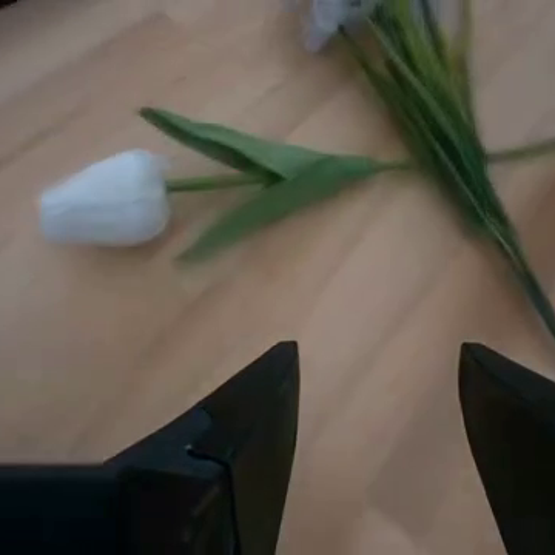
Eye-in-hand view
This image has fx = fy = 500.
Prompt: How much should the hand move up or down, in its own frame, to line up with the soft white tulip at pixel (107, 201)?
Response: up: 24 mm

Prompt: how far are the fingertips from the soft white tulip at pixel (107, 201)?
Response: 117 mm

